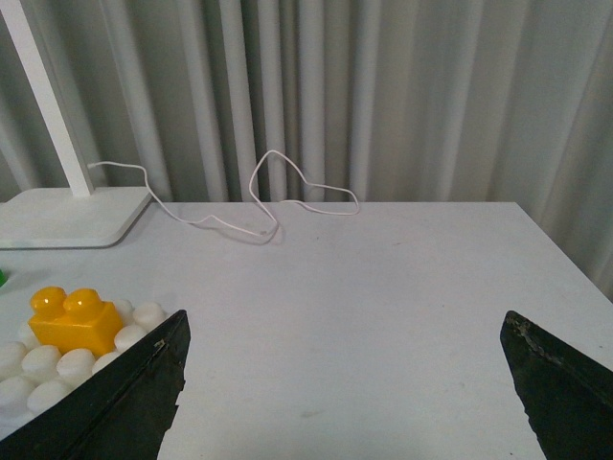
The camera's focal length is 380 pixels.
Depth-wise, along the approach, the yellow block lies in front of the fingers by 14.5 cm.
To aim directly at the yellow block, the end effector must shift, in its own camera frame, down.
To reach the yellow block, the hand has to go left.
